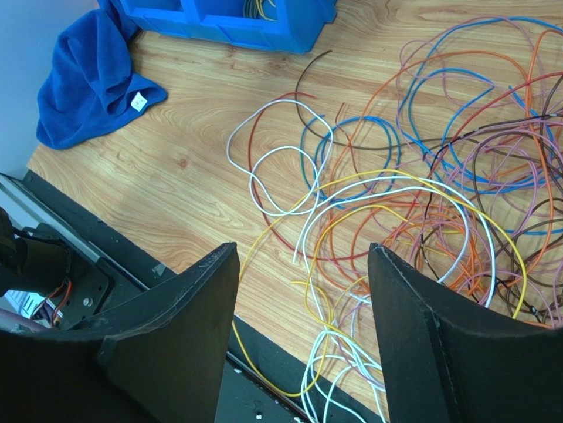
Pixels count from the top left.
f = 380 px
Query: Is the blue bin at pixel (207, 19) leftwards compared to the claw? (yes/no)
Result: yes
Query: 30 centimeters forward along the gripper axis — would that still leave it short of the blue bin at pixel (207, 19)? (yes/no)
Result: yes
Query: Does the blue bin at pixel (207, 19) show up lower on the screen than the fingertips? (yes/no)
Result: no
